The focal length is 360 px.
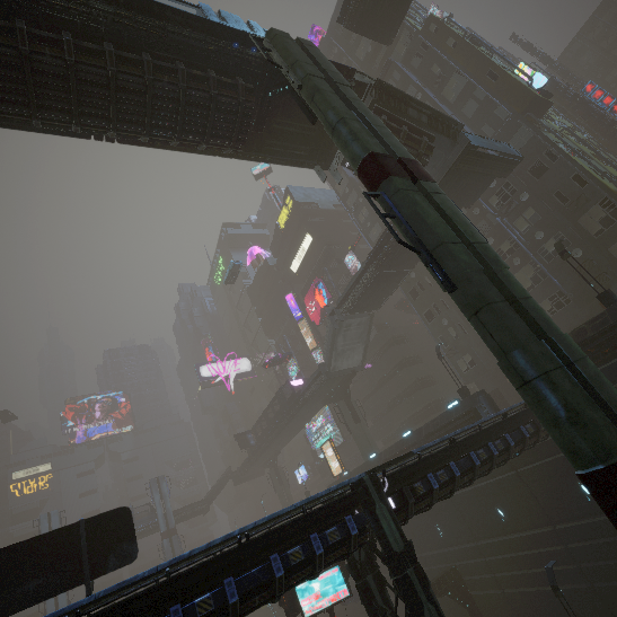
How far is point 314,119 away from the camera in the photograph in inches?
566

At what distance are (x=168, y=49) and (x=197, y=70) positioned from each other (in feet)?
4.30

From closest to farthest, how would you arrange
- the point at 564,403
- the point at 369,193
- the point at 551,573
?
the point at 564,403, the point at 369,193, the point at 551,573

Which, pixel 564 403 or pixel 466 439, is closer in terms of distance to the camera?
pixel 564 403

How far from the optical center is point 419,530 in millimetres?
27748

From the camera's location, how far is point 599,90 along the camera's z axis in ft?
138

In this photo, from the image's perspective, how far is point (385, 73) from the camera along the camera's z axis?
39.2 meters

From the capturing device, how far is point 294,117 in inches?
780

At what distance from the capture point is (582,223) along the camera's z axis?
2681 cm

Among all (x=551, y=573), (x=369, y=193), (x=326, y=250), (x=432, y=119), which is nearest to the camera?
(x=369, y=193)

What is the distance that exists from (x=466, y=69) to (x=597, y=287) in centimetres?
2239

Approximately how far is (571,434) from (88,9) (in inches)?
766

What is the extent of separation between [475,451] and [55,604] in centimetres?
5692

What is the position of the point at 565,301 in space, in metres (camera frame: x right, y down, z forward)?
(20.06, -0.45, 28.08)

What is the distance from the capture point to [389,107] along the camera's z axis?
69.7 ft

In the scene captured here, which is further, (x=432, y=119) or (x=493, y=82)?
(x=493, y=82)

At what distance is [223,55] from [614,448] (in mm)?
18919

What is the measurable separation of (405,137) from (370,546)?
66.0ft

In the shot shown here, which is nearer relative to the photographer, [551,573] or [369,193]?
[369,193]

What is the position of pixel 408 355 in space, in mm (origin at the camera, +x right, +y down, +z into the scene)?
(12343, 5924, 43925)

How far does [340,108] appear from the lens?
38.2ft

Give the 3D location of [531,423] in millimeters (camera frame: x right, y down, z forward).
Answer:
(11055, 5729, 17497)

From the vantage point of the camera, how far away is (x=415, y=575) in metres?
10.9
